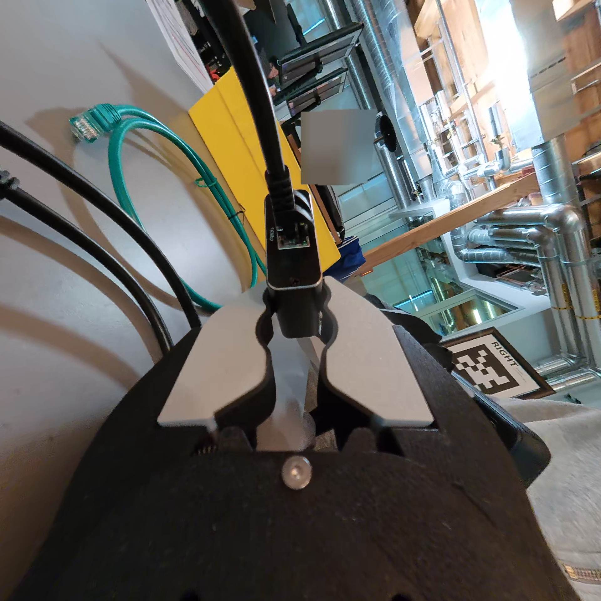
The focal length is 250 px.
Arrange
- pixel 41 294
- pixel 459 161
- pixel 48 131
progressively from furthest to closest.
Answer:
pixel 459 161, pixel 48 131, pixel 41 294

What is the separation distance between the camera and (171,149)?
0.24 meters

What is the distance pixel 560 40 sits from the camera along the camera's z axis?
180.1cm

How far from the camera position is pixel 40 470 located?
0.07 meters

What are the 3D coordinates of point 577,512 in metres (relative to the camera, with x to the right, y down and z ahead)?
(0.240, 0.184, 0.218)

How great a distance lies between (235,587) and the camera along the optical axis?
3.7 cm

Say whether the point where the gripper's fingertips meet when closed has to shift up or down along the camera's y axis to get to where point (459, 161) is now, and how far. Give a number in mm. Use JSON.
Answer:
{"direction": "up", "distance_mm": 2100}

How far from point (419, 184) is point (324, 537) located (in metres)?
5.88

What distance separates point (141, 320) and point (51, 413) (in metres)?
0.05

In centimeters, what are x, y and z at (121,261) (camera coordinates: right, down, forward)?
(-9.4, -2.0, 13.2)

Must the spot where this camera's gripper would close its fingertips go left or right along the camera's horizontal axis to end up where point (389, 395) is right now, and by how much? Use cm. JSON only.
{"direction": "right", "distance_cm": 2.6}

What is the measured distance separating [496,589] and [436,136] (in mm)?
5161

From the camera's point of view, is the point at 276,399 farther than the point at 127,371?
Yes

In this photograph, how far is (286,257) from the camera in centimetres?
10.2

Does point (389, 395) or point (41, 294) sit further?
point (41, 294)

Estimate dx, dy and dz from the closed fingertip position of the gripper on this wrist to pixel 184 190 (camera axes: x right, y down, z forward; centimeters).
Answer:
(-10.6, -9.3, 9.0)

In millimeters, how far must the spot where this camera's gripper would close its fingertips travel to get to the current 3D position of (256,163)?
277

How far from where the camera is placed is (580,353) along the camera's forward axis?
2.44m

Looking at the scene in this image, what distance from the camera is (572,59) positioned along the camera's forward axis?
2.21 metres

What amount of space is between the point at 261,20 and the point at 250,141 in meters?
6.31

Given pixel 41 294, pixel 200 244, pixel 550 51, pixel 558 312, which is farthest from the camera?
pixel 558 312

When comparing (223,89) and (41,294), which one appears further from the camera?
(223,89)

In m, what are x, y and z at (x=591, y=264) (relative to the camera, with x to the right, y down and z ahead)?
(2.310, -0.290, 2.004)

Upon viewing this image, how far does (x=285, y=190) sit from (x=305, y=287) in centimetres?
3.6

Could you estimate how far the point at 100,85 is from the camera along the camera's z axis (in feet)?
0.60

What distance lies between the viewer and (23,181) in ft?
0.34

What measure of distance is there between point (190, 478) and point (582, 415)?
45.3cm
